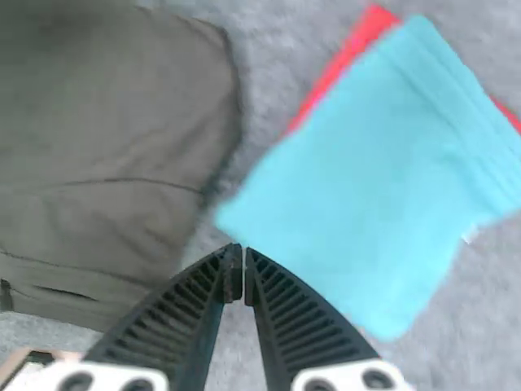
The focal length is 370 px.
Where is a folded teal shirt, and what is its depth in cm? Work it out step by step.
Position in the image: (383, 178)
Opposite edges: (301, 107), (469, 236)
Span in pixels = sqrt((469 - 301)^2 + (236 - 107)^2) = 212 px
Real span: about 13.7 cm
Distance = focal length * real span / span in pixels = 370 * 13.7 / 212 = 23.9 cm
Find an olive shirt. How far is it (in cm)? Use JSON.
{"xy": [97, 122], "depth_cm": 23.2}
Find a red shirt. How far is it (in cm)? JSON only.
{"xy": [358, 41], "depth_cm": 22.9}
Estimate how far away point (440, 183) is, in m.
0.228
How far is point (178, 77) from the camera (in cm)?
23.3
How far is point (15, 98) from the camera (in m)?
0.221
